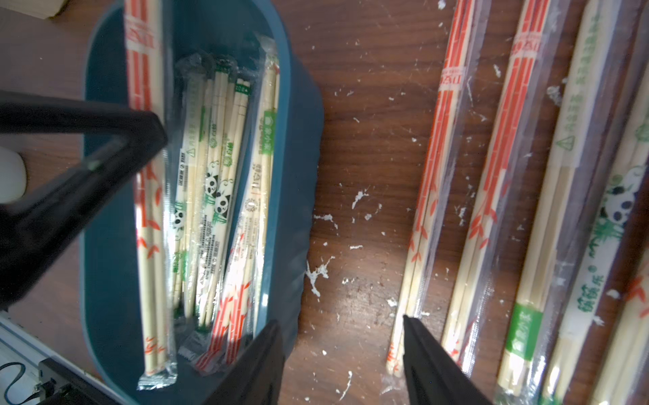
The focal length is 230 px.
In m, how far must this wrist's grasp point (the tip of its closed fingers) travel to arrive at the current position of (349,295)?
0.079

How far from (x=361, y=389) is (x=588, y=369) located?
0.134m

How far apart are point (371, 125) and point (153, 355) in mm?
201

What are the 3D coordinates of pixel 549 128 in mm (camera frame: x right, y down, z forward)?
(123, -40, 128)

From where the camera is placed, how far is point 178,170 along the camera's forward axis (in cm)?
20.1

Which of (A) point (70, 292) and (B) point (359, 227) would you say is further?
(A) point (70, 292)

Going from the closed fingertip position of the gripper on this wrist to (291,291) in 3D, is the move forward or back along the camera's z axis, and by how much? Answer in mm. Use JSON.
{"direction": "forward", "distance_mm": 57}

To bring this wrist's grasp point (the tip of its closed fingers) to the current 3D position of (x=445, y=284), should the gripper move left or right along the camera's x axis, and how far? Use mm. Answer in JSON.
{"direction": "right", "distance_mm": 70}

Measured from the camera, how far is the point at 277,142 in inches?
4.34

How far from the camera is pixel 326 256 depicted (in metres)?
0.177

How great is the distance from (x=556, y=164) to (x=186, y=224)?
26.5 cm

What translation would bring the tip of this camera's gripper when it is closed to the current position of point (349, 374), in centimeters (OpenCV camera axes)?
(0.9, 6.9, 7.7)

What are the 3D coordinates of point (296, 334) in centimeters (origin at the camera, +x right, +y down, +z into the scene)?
(-2.6, 9.6, 18.0)

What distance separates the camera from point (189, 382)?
0.528 ft

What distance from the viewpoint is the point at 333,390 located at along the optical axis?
0.176 m

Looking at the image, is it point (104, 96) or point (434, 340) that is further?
point (104, 96)

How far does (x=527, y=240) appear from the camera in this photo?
0.440 ft

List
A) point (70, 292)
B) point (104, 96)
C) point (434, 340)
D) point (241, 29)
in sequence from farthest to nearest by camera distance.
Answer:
point (70, 292)
point (104, 96)
point (241, 29)
point (434, 340)

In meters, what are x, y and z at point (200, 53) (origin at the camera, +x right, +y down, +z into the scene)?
(-0.100, -0.109, 0.175)

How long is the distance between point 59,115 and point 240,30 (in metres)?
0.104

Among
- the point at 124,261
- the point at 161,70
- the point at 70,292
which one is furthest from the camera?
the point at 70,292

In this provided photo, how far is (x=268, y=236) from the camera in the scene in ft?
0.367

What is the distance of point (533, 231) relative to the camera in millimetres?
131

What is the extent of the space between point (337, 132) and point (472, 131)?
0.088 metres

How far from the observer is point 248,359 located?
0.065 m

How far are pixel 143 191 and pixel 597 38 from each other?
0.248 m

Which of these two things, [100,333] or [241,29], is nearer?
[241,29]
